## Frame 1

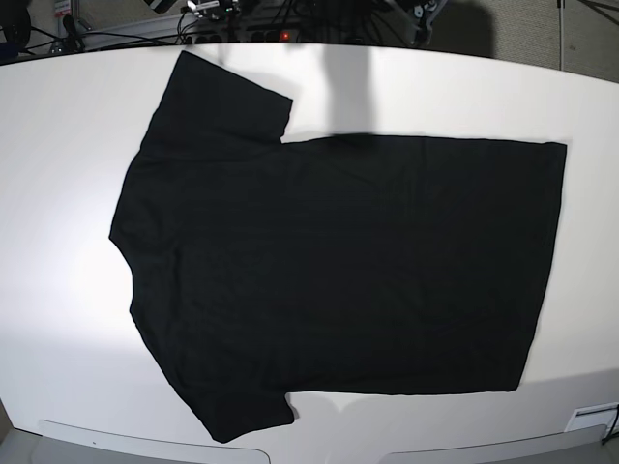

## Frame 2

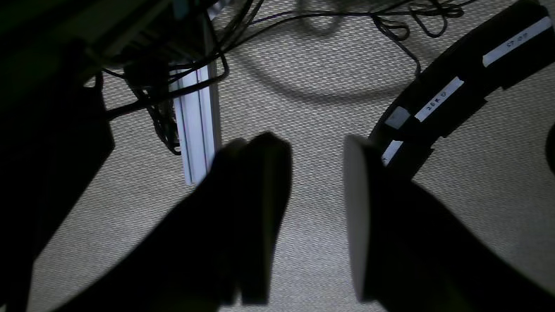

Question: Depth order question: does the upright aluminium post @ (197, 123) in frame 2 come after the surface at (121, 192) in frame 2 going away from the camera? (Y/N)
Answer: N.

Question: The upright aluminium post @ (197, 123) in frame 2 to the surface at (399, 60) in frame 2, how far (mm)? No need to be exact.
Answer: 355 mm.

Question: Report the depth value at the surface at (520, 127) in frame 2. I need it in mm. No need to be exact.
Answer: 696 mm.

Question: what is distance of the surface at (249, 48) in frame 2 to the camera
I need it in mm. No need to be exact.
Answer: 652 mm.

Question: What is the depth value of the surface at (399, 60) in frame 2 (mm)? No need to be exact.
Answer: 652 mm.

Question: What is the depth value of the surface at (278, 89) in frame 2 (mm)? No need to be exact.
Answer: 691 mm.

